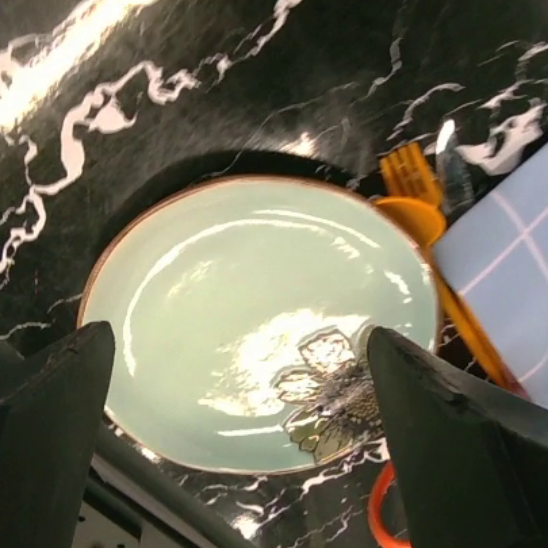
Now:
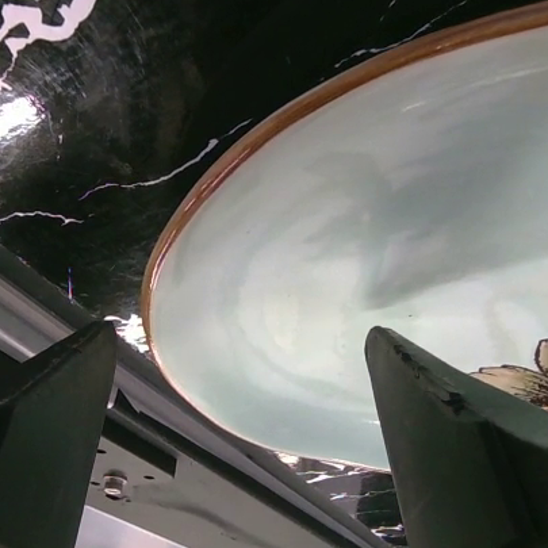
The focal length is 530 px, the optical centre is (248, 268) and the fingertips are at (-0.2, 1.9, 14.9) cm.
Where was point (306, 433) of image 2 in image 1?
[213, 449]
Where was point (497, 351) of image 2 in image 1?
[281, 357]
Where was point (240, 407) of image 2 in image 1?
[164, 435]
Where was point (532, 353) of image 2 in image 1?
[301, 357]
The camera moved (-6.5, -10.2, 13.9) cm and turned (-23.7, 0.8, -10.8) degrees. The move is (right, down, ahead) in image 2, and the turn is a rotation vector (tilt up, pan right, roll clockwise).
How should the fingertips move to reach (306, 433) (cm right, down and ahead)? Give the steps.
Same point in image 1: (213, 449)
Lens distortion: small
Corrected for the turn = (213, 449) rotated by (23.7, -0.8, 10.8) degrees = (196, 214)
Parallax in y = 214 - 433 = -219 px
Pixels from centre = 214 - 268 = -54 px
Depth = (focal length * move down - pixels from centre * move ahead) / parallax = (530 * (-10.2) - (-54) * 13.9) / (-219) = (-5406 - (-750.6)) / (-219) = -4655.4 / (-219) = 21.3 cm
Right of the camera = (x - centre x) * depth / focal length = (306 - 248) * 21.3 / 530 = 2.3 cm
Down from the camera = (y - centre y) * depth / focal length = (433 - 268) * 21.3 / 530 = 6.6 cm
From the fingertips = (right, down, depth) - fingertips = (2.3, 6.6, 21.3) - (-0.2, 1.9, 14.9) = (2.5, 4.7, 6.4) cm
If I closed now, would that point be between the fingertips? no
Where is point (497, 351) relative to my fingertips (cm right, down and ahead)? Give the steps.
Same point in image 1: (281, 357)
Lens distortion: small
Corrected for the turn = (281, 357) rotated by (23.7, -0.8, 10.8) degrees = (278, 140)
Parallax in x = 278 - 497 = -219 px
Pixels from centre = 278 - 248 = 30 px
Depth = (focal length * move right - pixels from centre * move ahead) / parallax = (530 * (-6.5) - 30 * 13.9) / (-219) = (-3445 - 417) / (-219) = -3862 / (-219) = 17.6 cm
Right of the camera = (x - centre x) * depth / focal length = (497 - 248) * 17.6 / 530 = 8.3 cm
Down from the camera = (y - centre y) * depth / focal length = (351 - 268) * 17.6 / 530 = 2.8 cm
From the fingertips = (right, down, depth) - fingertips = (8.3, 2.8, 17.6) - (-0.2, 1.9, 14.9) = (8.5, 0.9, 2.7) cm
If I closed now, would that point be between the fingertips? no
